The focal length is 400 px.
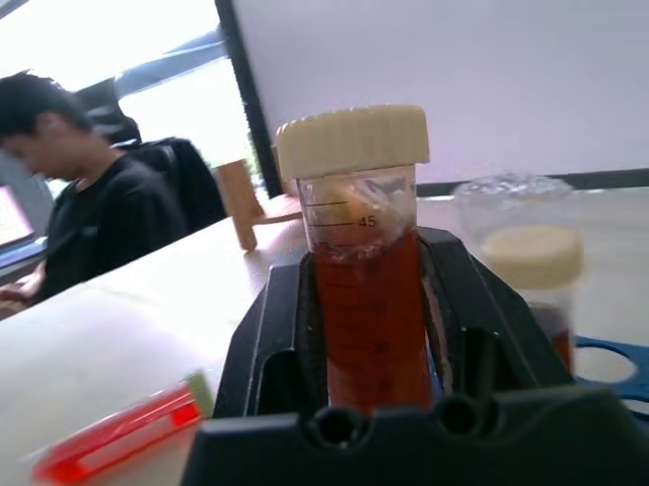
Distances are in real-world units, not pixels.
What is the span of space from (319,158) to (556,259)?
10.3cm

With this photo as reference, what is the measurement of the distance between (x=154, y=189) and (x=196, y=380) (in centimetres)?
90.4

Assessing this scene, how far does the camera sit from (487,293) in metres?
0.071

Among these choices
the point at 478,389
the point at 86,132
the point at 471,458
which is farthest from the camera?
the point at 86,132

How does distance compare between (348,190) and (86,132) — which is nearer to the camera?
(348,190)

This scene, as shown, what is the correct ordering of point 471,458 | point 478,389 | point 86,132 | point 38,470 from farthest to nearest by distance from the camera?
point 86,132, point 38,470, point 478,389, point 471,458

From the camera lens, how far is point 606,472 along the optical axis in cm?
4.6

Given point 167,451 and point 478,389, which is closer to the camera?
point 478,389

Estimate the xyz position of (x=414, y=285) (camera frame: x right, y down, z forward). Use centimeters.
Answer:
(2.2, 1.0, 9.1)

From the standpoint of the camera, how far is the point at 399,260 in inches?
3.45

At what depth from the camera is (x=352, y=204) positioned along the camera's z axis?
8.2cm

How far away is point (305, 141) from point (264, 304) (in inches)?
1.32

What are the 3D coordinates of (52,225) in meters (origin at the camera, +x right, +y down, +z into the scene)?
(-0.747, -0.049, 1.109)

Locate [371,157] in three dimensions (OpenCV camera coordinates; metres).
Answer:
(0.010, -0.017, 0.077)

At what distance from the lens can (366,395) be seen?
0.096m

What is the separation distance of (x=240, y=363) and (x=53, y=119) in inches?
47.96

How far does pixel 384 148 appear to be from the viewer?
7.8 cm

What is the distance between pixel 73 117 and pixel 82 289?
64.3cm

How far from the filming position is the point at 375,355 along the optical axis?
9.2 centimetres

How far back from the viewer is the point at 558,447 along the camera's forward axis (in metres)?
0.049

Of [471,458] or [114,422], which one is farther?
[114,422]

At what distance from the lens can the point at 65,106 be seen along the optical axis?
1051mm
